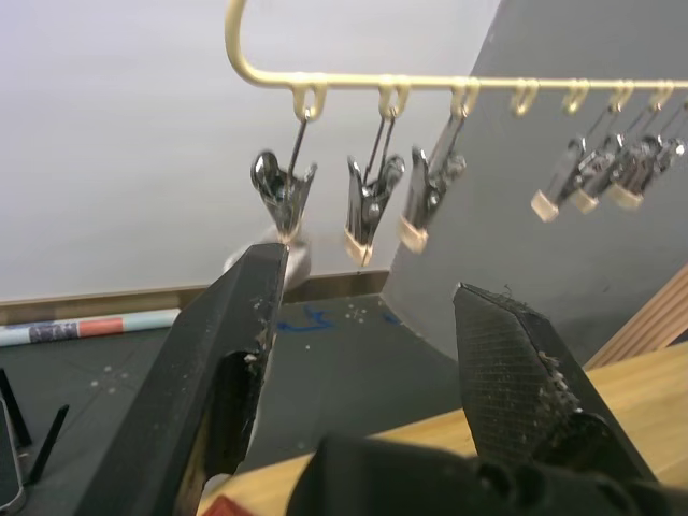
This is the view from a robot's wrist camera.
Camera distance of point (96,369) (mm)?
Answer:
857
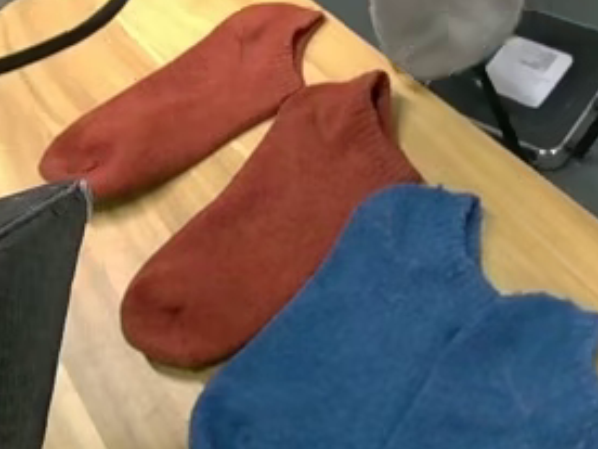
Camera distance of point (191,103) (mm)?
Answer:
503
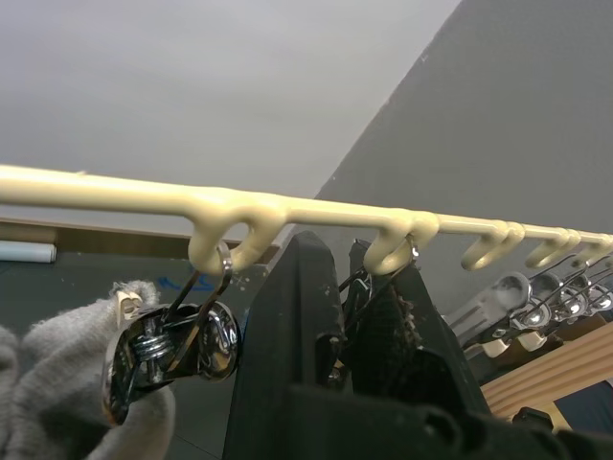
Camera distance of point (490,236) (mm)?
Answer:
96
